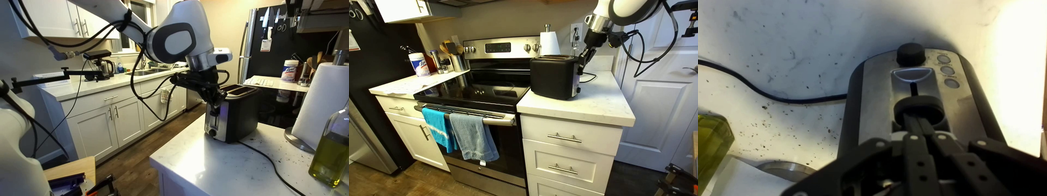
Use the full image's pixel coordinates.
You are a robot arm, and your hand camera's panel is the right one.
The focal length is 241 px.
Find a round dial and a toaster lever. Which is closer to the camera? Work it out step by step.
Round dial: pixel (911, 53), depth ≈ 23.2 cm
Toaster lever: pixel (920, 100), depth ≈ 18.1 cm
Compare the depths: 18.1 < 23.2
Answer: toaster lever
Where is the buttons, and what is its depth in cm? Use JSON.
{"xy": [948, 70], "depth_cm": 23.1}
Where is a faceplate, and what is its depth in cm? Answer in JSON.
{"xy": [877, 102], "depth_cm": 20.9}
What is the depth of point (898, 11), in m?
0.254
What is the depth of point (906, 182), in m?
0.088
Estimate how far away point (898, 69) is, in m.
0.237
